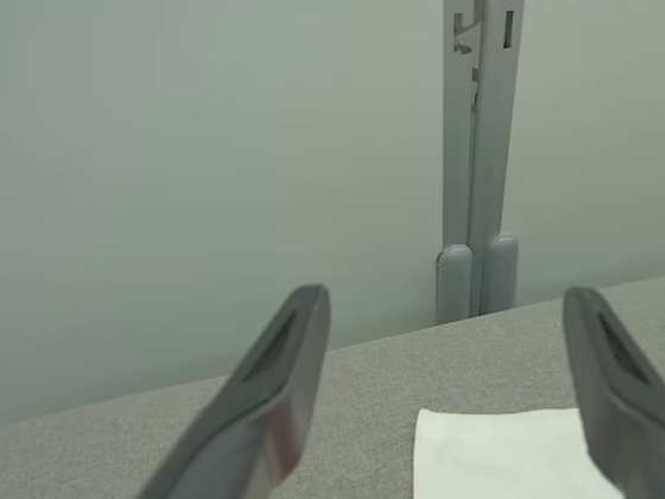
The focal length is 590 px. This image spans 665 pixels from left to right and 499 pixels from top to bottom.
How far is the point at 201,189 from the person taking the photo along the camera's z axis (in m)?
0.58

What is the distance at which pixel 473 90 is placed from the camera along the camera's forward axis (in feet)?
1.90

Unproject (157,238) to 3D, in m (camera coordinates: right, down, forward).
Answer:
(-0.166, -0.011, 0.599)

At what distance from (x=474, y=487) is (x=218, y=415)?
9.70 inches

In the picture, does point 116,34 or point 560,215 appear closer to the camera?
point 116,34

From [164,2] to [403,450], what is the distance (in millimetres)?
390

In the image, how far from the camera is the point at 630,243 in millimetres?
730

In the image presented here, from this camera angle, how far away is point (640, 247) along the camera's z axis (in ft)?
2.42

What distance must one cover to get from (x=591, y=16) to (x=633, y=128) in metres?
0.15

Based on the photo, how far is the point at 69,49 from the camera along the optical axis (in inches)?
19.49

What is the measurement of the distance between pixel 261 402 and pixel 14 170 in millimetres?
532

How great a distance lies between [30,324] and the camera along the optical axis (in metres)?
0.62

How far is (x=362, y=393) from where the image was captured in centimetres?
35.8

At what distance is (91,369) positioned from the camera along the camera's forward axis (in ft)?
2.19

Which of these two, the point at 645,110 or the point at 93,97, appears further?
the point at 645,110

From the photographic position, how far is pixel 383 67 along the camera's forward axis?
54.7 centimetres

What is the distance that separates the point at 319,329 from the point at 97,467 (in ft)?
0.98

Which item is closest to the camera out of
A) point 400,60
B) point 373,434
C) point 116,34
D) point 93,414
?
point 373,434

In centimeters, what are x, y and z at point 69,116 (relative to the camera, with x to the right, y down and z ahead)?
(-21.4, -11.0, 52.3)

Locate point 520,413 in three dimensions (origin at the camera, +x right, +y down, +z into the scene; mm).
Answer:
(109, 94, 320)

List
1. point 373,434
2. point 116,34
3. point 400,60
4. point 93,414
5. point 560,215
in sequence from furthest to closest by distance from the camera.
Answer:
point 560,215, point 400,60, point 116,34, point 93,414, point 373,434

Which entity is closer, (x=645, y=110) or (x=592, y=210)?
(x=645, y=110)

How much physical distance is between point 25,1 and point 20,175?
145mm
